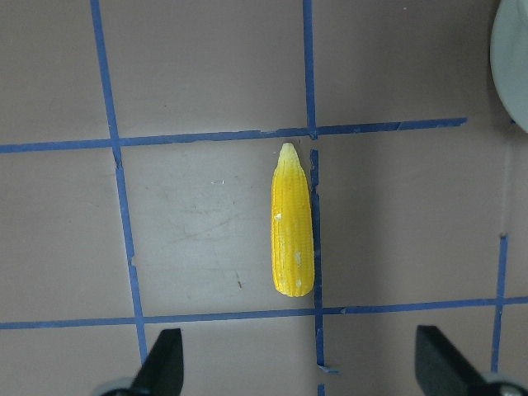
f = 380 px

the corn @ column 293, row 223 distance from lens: 434mm
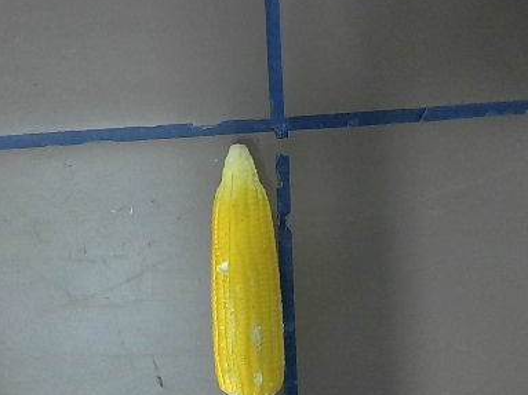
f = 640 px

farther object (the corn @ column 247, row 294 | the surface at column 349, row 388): The surface at column 349, row 388
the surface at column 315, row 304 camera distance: 491mm
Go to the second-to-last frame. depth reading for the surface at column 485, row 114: 453mm
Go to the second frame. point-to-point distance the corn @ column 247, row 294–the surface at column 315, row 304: 77mm
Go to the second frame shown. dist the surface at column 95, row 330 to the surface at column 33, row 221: 97mm
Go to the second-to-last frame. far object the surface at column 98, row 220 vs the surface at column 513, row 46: The surface at column 98, row 220
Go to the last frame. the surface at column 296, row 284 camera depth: 488mm
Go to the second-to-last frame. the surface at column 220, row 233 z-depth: 487mm
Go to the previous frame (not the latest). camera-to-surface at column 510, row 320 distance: 511mm
